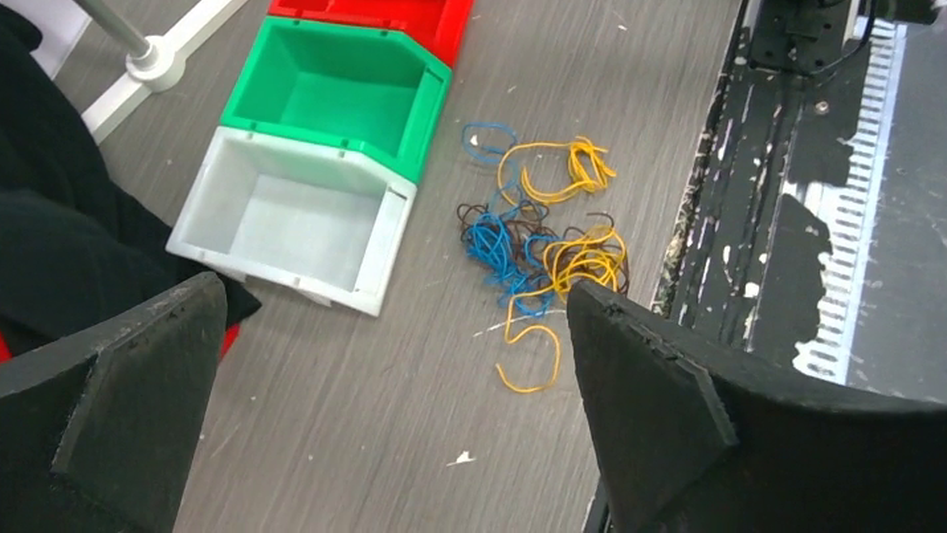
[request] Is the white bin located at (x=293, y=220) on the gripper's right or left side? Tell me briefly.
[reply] The answer is left.
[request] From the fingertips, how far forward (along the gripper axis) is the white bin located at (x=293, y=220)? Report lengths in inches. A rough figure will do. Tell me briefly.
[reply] That'd be 11 inches.
